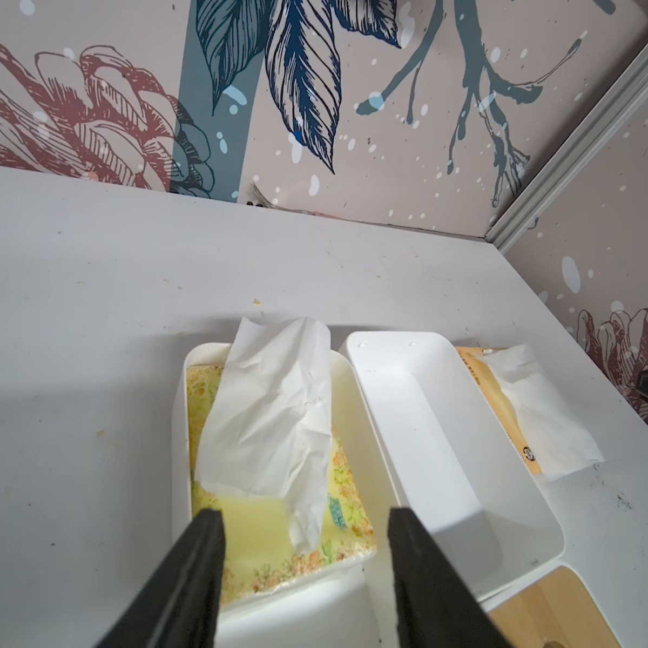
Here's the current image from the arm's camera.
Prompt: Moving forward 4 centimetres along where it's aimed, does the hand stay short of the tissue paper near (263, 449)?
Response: Yes

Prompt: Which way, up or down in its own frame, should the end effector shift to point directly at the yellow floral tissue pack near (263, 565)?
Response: You'd move down.

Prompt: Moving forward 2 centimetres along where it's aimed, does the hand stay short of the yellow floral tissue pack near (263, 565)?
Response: Yes

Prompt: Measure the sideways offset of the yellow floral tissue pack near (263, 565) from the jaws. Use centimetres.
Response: Just about 2.3 centimetres to the left.

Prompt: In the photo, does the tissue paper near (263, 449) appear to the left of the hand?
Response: Yes

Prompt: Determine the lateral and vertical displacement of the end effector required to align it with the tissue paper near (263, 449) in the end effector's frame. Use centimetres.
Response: Move 2.5 centimetres to the left and 6.3 centimetres down.

